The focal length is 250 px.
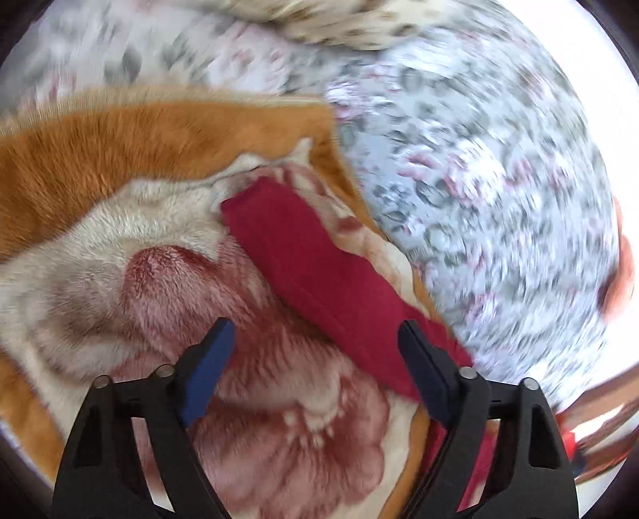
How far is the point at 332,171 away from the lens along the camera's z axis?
1.007ft

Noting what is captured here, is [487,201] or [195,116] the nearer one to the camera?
[195,116]

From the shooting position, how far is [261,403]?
0.127m

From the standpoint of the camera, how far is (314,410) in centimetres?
14.8

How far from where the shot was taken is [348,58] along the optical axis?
296mm

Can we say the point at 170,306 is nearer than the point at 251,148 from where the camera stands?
Yes

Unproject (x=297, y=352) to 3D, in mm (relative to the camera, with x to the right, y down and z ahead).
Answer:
(-13, 62, 159)

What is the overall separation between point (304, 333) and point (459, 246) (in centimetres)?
34.3

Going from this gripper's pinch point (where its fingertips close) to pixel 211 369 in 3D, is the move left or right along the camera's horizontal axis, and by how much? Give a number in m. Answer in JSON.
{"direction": "left", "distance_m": 0.041}

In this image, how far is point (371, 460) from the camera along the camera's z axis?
6.29 inches

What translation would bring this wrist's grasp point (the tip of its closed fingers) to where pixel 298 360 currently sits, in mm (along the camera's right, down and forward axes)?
(-12, 32, 26)

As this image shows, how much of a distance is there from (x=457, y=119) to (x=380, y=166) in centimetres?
16.8

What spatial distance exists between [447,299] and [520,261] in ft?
0.588

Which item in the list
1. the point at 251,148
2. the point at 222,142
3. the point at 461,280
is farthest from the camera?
the point at 461,280

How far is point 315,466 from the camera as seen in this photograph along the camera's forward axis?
5.07 inches

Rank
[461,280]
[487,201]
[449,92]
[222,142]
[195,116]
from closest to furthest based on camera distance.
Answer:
[195,116], [222,142], [449,92], [487,201], [461,280]

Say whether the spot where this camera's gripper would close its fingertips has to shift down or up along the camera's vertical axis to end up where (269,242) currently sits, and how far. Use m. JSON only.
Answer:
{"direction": "up", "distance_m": 0.048}

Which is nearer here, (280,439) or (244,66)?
(280,439)

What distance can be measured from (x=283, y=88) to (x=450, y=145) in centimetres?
28.0

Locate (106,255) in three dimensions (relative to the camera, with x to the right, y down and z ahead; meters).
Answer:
(-0.114, -0.003, 0.098)

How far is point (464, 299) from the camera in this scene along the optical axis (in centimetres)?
41.0

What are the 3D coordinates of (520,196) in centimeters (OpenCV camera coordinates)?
(38.4, -12.2, 33.1)

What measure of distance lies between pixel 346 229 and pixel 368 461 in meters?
0.230

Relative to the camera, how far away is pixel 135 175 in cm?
11.0

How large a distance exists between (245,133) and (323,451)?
0.261 metres

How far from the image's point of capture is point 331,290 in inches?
7.71

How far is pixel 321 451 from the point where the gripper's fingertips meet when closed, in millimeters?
102
